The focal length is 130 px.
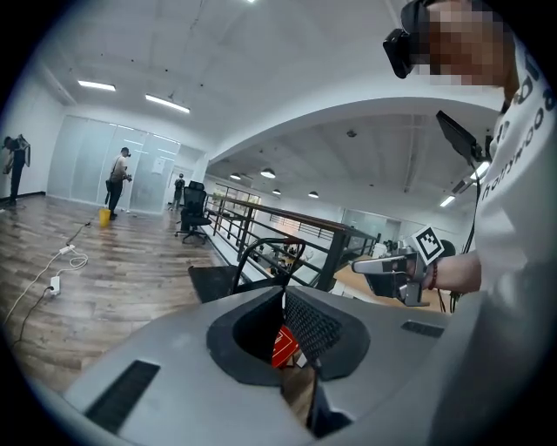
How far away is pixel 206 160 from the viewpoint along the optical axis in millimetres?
4041

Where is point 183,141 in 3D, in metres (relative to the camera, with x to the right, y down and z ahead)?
(-3.184, -2.615, 3.279)

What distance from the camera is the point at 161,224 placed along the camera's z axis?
2.592 m

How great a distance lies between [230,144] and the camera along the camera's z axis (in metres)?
2.909

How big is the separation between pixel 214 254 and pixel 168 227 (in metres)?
1.633

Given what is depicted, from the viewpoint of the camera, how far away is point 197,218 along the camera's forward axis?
7.727 feet

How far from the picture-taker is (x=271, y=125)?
1.723m

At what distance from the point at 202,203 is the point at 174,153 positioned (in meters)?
2.480

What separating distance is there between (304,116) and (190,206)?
259.9cm

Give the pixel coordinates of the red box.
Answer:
(285, 348)

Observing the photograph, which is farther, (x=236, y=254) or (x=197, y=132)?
(x=197, y=132)

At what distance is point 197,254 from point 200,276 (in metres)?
0.920

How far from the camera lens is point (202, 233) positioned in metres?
2.578

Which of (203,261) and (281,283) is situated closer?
(281,283)

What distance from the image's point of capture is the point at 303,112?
1.327 metres

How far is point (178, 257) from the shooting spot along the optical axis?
1589 millimetres

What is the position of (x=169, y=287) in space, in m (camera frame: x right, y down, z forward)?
(-1.116, 0.654, 0.992)

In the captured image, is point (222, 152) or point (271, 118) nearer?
point (271, 118)
